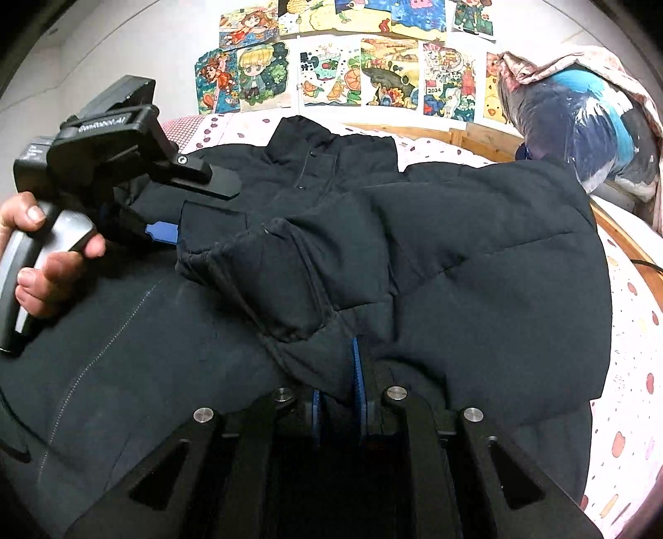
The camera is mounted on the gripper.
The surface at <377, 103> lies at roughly 96cm from the camera.
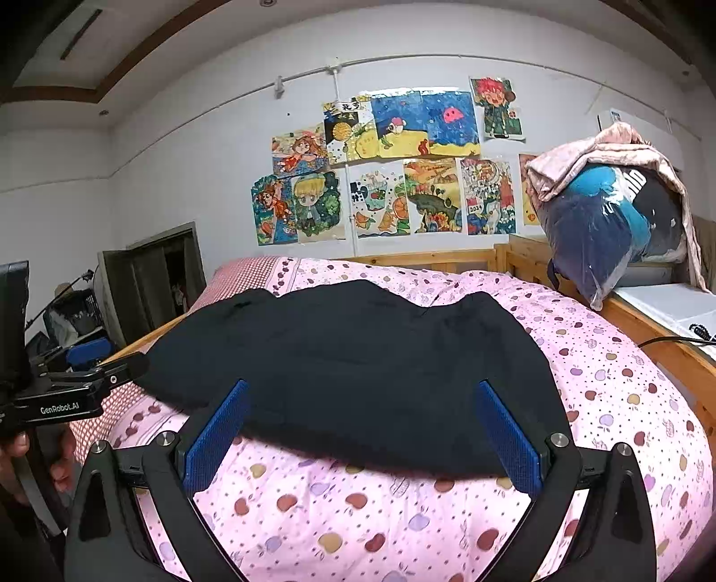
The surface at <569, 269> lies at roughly 51cm from the camera.
